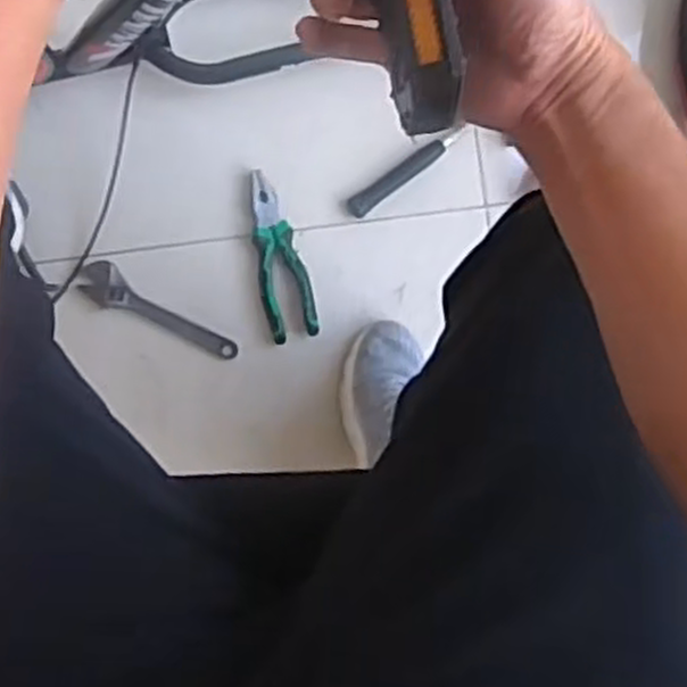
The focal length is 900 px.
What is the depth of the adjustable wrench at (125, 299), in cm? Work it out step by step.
Edges: (83, 266), (229, 360)
True size across the view ≈ 19.3 cm
Size in the image = √((229 - 83)² + (360 - 266)²) = 174 px
Distance = focal length · true size / size in the image = 900 · 19.3 / 174 = 99.8 cm
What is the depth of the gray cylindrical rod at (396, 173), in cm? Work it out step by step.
Edges: (346, 215), (448, 137)
True size across the view ≈ 14.8 cm
Size in the image = √((448 - 346)² + (215 - 137)²) = 128 px
Distance = focal length · true size / size in the image = 900 · 14.8 / 128 = 104.1 cm
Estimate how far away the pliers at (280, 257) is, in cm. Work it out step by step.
Edges: (250, 173), (287, 338)
True size across the view ≈ 19.2 cm
Size in the image = √((287 - 250)² + (338 - 173)²) = 169 px
Distance = focal length · true size / size in the image = 900 · 19.2 / 169 = 102.2 cm
